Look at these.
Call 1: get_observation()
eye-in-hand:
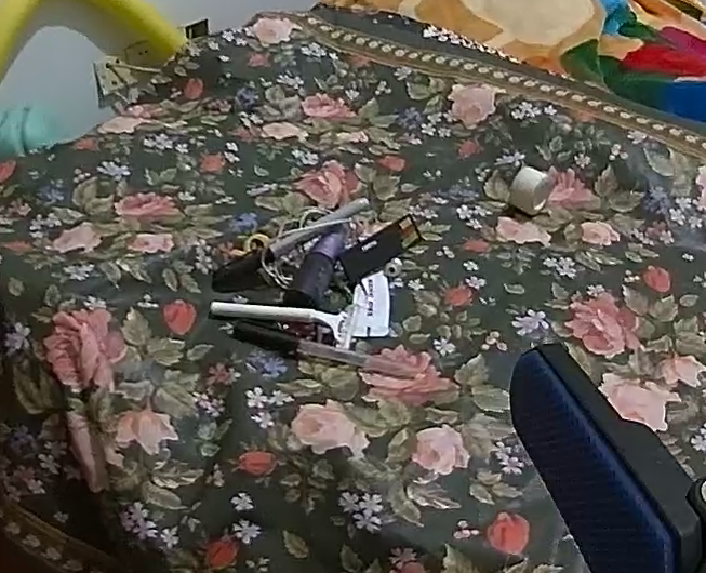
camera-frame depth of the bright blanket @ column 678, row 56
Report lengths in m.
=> I'd say 0.805 m.
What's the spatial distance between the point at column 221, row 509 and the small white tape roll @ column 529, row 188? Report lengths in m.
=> My estimate is 0.364 m.
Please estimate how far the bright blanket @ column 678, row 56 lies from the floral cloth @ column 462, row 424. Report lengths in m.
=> 0.670 m
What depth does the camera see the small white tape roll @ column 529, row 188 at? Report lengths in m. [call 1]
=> I'd say 0.566 m.
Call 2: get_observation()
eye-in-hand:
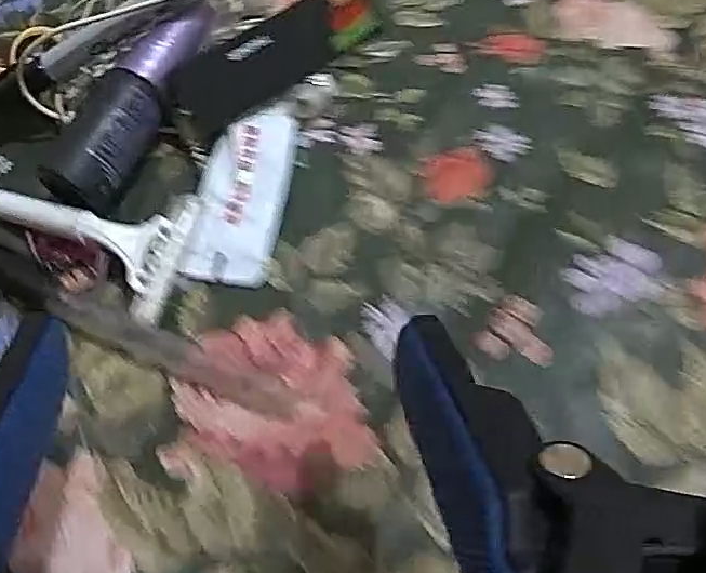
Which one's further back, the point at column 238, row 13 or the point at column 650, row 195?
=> The farther one is the point at column 238, row 13.
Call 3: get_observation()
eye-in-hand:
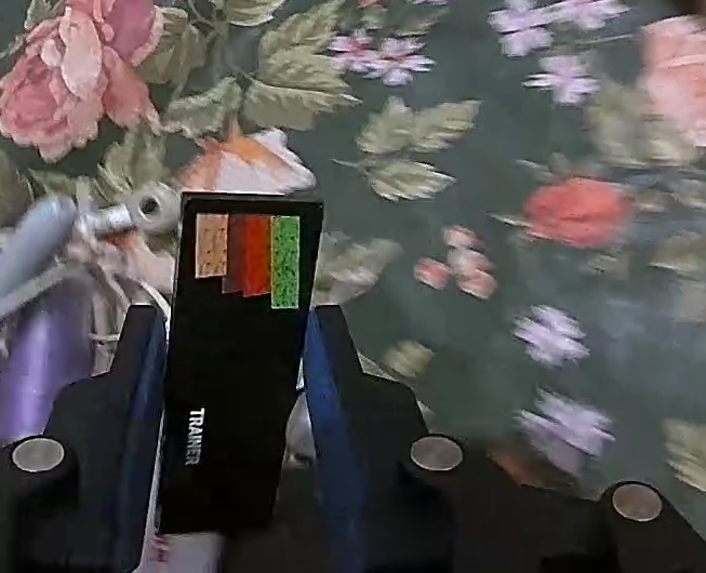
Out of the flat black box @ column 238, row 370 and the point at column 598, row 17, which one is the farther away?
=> Looks like the point at column 598, row 17.
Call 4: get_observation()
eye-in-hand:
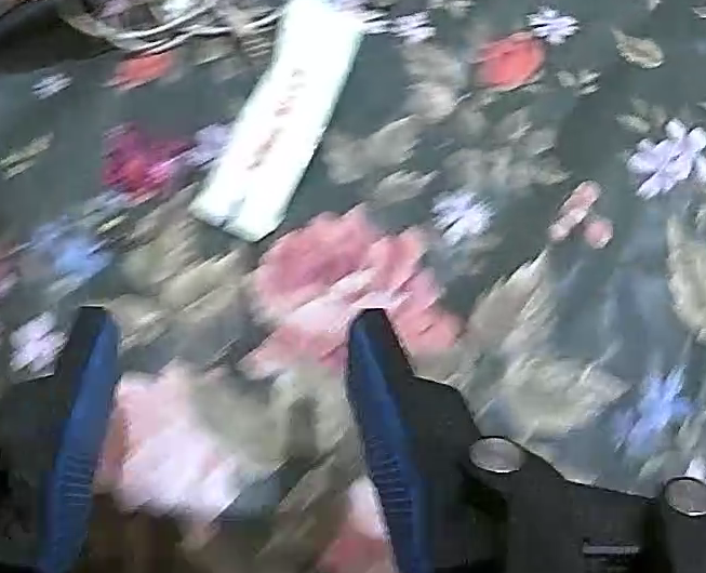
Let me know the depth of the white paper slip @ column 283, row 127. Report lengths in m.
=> 0.201 m from the camera.
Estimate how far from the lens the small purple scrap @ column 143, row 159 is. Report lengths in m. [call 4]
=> It's about 0.206 m away.
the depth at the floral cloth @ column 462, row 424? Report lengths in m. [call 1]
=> Maybe 0.411 m.
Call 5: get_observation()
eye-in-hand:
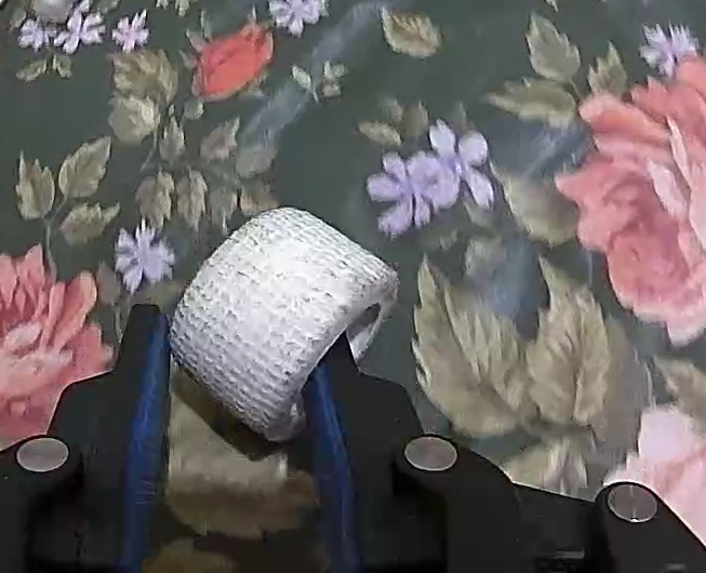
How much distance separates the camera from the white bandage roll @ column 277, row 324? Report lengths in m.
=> The depth is 0.105 m.
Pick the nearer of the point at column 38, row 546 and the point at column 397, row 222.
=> I'd say the point at column 38, row 546.
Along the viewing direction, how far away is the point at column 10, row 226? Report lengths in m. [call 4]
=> 0.204 m.
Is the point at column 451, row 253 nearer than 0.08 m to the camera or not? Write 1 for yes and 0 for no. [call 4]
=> 0
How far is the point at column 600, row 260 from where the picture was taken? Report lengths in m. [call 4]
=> About 0.179 m from the camera.
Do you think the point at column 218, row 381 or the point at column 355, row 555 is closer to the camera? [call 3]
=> The point at column 355, row 555 is nearer the lens.
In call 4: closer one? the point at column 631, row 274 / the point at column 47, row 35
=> The point at column 631, row 274 is the nearer one.
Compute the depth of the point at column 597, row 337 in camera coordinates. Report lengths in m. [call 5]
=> Close to 0.131 m.
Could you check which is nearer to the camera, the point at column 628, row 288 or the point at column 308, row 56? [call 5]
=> The point at column 628, row 288 is nearer the lens.
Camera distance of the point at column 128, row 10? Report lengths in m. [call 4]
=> The point at column 128, row 10 sits about 0.213 m away.
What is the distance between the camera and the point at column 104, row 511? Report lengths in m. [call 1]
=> The point at column 104, row 511 sits about 0.407 m away.
